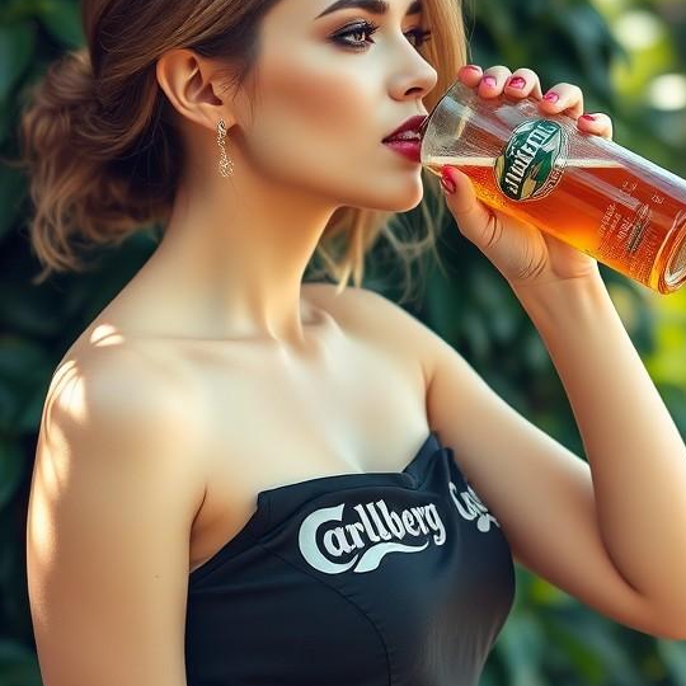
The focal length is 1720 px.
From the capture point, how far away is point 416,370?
2.11 meters

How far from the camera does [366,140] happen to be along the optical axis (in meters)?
1.88

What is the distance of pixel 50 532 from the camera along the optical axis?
172 cm

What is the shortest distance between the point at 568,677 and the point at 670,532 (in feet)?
3.80

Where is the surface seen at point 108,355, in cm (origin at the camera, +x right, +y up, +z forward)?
(-24, -1, 178)

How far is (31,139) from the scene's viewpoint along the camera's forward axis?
224 cm

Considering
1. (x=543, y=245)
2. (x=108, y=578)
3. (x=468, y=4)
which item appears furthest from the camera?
(x=468, y=4)

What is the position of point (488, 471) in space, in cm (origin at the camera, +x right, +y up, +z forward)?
(18, -16, 208)

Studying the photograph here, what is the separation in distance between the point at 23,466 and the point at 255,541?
76cm

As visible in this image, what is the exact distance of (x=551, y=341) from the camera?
2003mm

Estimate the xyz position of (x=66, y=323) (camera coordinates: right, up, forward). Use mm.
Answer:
(-410, 29, 2556)

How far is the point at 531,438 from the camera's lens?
6.85 ft

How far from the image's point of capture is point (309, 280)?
8.67ft

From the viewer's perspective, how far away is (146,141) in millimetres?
2064

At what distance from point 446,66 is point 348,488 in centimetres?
58

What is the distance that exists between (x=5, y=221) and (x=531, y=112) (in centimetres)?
89

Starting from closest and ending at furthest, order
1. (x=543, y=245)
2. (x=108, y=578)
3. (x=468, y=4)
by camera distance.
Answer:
(x=108, y=578)
(x=543, y=245)
(x=468, y=4)

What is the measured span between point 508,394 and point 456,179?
109 cm

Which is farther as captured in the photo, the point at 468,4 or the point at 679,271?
the point at 468,4

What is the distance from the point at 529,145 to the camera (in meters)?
1.82

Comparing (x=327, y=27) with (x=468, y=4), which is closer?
(x=327, y=27)

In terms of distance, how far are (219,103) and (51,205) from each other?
352 mm
